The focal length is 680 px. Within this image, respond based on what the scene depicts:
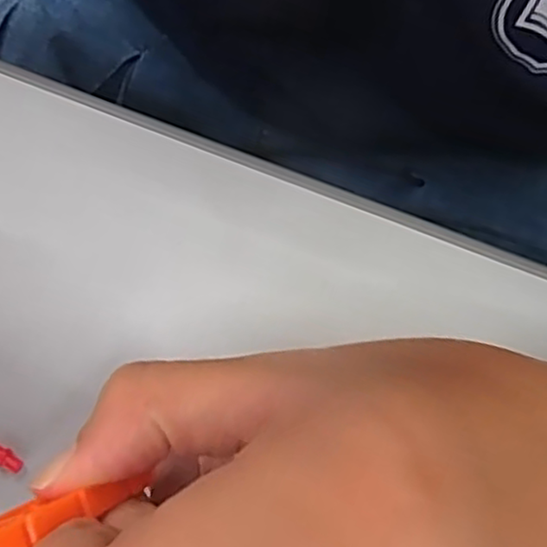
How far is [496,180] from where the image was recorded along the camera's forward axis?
0.379 metres

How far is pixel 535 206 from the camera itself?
0.388 metres

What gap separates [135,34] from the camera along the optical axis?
0.412m

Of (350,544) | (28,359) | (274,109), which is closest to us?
(350,544)

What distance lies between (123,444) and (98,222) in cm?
12.0

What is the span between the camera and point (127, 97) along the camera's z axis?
410mm

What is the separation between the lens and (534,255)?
1.274ft

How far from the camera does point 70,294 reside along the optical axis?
22.7cm

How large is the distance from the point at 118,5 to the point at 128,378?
0.340 m

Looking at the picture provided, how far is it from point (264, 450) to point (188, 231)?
14.6 cm

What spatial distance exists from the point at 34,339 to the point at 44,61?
0.796ft

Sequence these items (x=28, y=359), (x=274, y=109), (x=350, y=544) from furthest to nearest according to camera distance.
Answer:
(x=274, y=109) → (x=28, y=359) → (x=350, y=544)

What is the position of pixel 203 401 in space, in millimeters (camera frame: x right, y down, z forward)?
(-14, 25, 133)

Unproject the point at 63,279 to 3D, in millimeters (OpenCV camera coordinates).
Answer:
(-71, 2, 229)

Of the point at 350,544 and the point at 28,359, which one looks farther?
the point at 28,359

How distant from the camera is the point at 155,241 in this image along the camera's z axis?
231mm

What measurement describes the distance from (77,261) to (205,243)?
0.143 ft

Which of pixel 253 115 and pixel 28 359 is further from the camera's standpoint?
pixel 253 115

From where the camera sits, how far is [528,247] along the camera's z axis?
38.7 centimetres

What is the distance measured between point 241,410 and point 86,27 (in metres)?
0.352

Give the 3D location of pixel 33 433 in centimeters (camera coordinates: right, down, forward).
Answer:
(-7.6, 5.1, 21.2)

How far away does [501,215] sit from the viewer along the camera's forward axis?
1.247 feet

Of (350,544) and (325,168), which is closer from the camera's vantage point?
(350,544)
